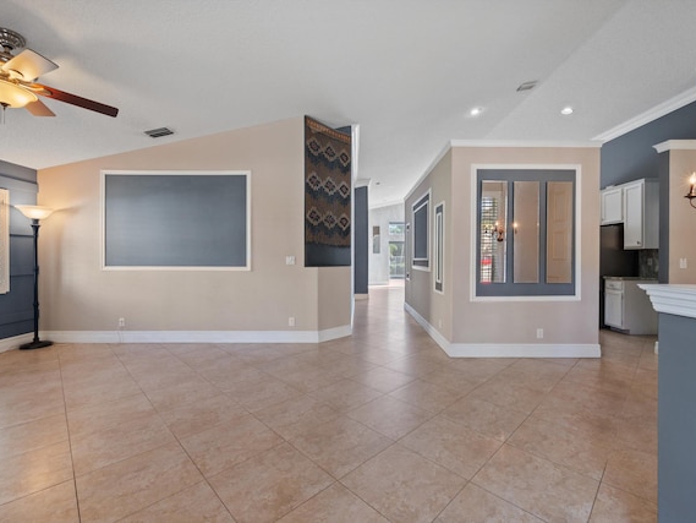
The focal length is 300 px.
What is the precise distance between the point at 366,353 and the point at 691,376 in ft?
10.4

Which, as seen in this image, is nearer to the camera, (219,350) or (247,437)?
(247,437)

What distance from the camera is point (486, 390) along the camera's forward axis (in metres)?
2.85

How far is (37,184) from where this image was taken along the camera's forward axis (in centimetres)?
465

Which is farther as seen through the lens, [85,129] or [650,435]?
[85,129]

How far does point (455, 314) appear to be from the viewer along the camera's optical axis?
378 centimetres

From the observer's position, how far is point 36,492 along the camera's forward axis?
5.53 ft

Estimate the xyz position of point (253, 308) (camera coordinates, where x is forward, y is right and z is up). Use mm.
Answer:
(4499, -1372, -682)

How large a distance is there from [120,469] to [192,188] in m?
3.66

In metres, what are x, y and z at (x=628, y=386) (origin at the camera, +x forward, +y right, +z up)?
(2.91, 2.77, -1.23)

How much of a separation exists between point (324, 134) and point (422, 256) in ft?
9.05

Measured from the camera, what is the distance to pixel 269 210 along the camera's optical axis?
4.46 m

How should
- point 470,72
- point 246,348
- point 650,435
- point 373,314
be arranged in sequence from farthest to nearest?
point 373,314
point 246,348
point 470,72
point 650,435

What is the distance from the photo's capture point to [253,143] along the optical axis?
4.47 meters

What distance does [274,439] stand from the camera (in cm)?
213

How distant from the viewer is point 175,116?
385cm

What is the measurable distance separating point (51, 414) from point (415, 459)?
2.87 m

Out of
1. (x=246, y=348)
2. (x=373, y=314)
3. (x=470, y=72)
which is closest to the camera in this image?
(x=470, y=72)

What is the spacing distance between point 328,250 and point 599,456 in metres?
3.65

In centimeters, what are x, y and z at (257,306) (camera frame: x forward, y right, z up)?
(449, -132, -66)

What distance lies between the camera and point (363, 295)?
9.30 metres

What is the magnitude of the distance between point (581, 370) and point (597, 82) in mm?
4212

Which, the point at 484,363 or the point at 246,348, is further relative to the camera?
the point at 246,348
